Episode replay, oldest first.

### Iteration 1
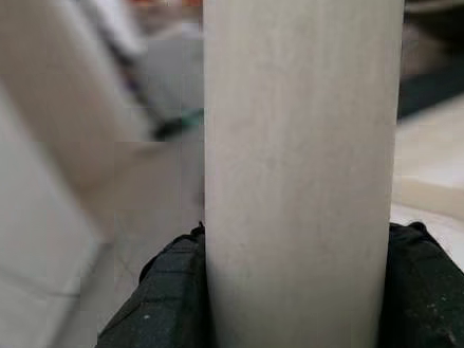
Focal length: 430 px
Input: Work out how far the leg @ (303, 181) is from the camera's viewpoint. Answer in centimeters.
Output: 6.4 centimetres

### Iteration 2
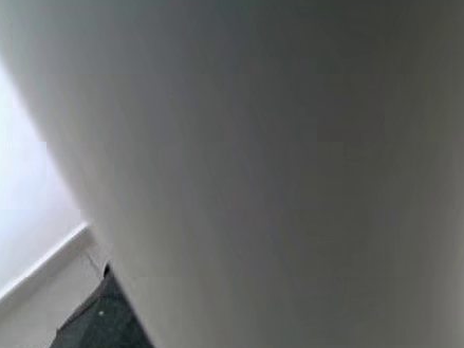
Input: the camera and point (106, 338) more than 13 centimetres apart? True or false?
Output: False

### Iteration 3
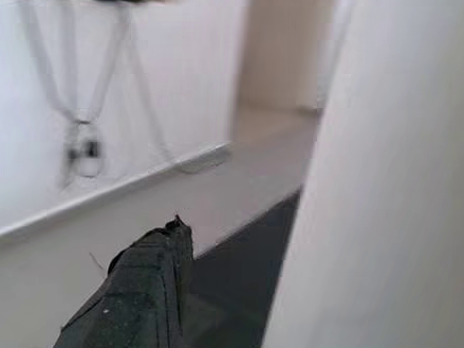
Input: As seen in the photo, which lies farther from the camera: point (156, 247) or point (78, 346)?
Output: Point (156, 247)

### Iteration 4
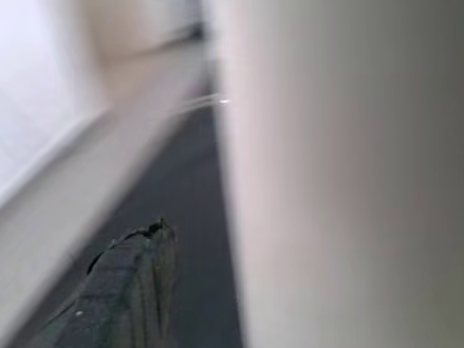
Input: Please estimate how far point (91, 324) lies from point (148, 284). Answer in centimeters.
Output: 1.6 centimetres
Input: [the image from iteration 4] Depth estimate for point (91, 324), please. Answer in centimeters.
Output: 6.6 centimetres
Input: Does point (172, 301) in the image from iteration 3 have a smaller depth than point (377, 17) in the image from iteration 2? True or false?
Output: False
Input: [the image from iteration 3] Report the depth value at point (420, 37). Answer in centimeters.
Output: 4.6 centimetres
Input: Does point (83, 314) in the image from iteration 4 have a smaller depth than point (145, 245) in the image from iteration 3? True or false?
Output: True
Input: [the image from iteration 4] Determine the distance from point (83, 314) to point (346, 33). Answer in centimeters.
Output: 5.9 centimetres
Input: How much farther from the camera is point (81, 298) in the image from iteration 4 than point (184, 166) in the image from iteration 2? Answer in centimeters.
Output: 2.3 centimetres
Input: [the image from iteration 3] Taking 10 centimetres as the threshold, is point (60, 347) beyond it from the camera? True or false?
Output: False
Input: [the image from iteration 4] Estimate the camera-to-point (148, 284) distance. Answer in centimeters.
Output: 8.0 centimetres
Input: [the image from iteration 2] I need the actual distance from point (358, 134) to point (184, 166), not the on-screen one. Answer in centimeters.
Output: 2.0 centimetres
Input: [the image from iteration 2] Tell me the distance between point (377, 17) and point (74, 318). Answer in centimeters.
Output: 6.3 centimetres
